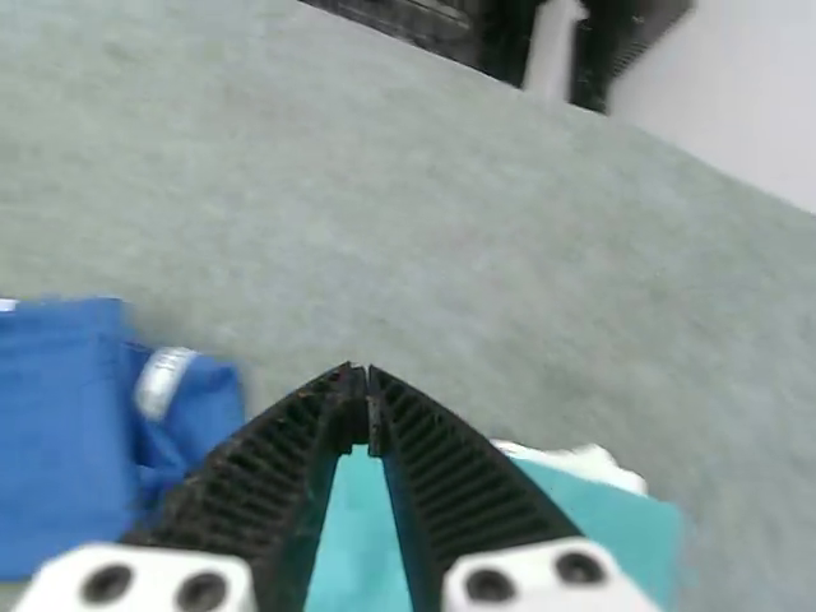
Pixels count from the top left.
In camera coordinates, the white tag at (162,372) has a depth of 0.251 metres.
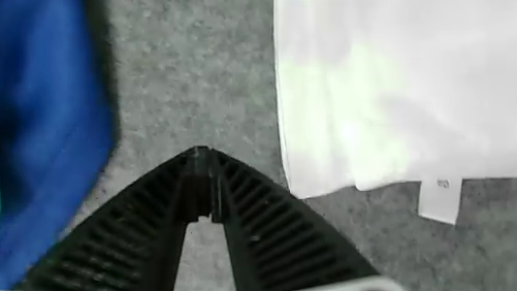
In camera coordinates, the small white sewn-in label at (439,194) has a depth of 0.185 metres.
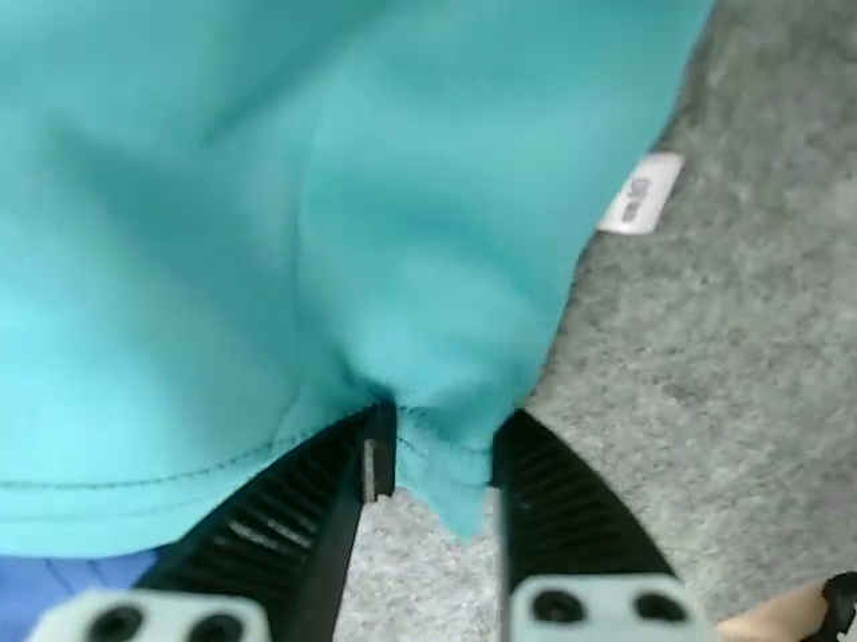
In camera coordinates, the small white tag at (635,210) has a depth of 0.105 metres.
